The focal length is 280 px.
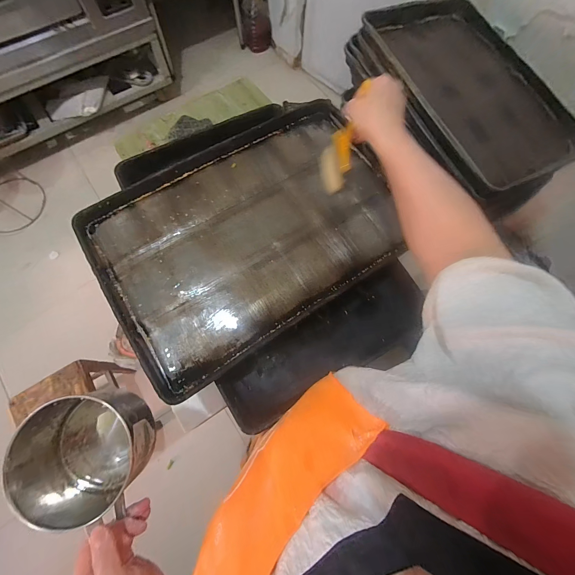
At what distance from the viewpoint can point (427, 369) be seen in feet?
0.939

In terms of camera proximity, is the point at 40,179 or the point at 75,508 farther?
the point at 40,179

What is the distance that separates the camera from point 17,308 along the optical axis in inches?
54.07

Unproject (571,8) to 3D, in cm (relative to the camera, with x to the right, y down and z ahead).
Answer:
(64.5, -63.4, 62.8)

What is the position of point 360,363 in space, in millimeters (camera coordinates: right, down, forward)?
(135, 140, 512)

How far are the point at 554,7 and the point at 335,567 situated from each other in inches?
44.80

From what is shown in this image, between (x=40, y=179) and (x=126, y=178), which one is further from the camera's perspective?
(x=40, y=179)

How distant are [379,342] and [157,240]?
0.453 metres

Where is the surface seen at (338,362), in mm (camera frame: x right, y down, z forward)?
(95, 139, 514)

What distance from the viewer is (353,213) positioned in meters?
0.541

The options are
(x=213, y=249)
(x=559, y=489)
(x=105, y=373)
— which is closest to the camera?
(x=559, y=489)

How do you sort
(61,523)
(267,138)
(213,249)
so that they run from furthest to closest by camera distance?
(267,138) > (213,249) > (61,523)

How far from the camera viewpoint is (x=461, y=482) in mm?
175

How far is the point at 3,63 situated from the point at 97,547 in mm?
1828

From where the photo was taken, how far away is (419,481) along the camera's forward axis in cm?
19.1

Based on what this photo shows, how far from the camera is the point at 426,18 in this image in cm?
74.9

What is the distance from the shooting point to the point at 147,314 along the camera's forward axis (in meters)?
0.465

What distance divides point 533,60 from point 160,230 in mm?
1036

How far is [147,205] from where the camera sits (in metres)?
0.521

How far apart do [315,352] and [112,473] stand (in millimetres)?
347

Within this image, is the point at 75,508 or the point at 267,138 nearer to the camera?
the point at 75,508

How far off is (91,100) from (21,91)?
274 millimetres

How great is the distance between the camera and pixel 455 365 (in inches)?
10.30
